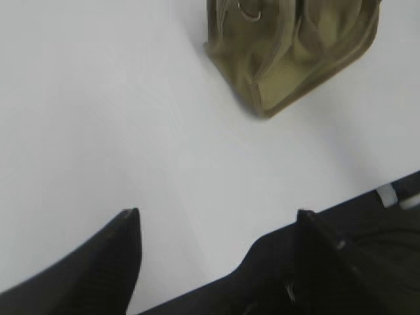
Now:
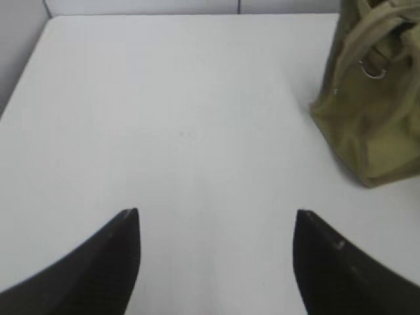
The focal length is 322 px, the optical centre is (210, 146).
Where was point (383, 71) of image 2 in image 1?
[259, 12]
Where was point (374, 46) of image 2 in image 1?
out of view
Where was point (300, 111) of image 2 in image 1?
[196, 53]
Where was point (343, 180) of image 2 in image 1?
[245, 116]
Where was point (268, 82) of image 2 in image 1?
[157, 25]
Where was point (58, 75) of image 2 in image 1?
out of view
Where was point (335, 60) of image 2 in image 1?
[214, 1]
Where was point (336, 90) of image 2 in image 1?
[223, 30]
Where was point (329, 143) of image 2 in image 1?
[228, 82]
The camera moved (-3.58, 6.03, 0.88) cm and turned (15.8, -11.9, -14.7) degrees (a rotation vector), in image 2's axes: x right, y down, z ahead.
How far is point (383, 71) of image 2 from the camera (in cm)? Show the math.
Match in image 1: (259, 12)
Lens distortion: small
Without the rotation = (259, 12) rotated by (-15.8, 11.9, 14.7) degrees = (346, 127)
Shift in y = 127 - 71 = 56 px
Pixels from centre = 127 - 146 = -19 px
Depth = (focal length × move down - pixels from centre × move ahead) / shift = (322 × 6.03 - (-19) × 0.88) / 56 = (1941.66 - (-16.72)) / 56 = 1958.38 / 56 = 35.0 cm
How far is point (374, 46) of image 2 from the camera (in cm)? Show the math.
Match in image 1: out of view, so can't triangulate
Depth by eye ≈ 34.4 cm
